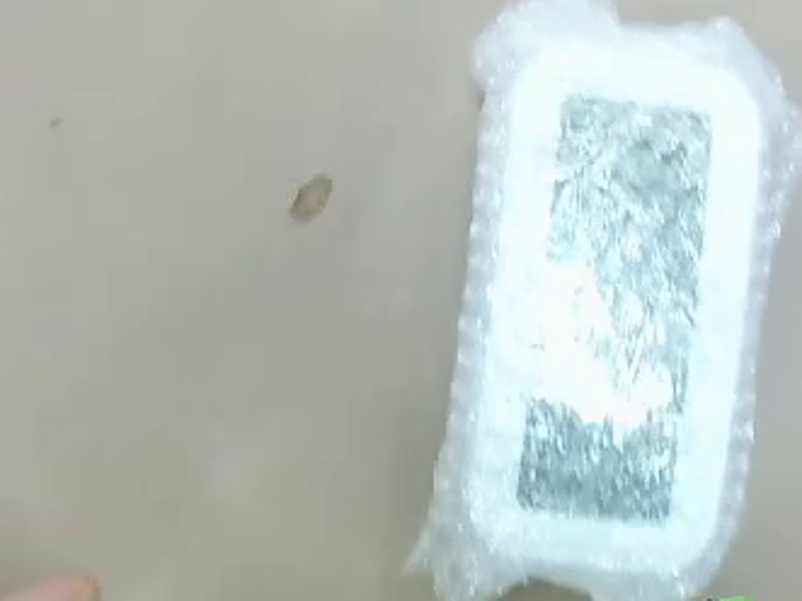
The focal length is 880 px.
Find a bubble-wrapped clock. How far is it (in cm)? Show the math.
Location: (621, 325)
Endpoints: (461, 307), (757, 359)
Span in the image = √((757 − 461)² + (359 − 307)²) = 301 px
True span ≈ 8.0 cm
Distance = focal length × true span / span in the image = 880 × 8.0 / 301 = 23.4 cm
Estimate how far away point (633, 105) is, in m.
0.217
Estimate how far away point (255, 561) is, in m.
0.286
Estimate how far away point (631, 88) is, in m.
0.217
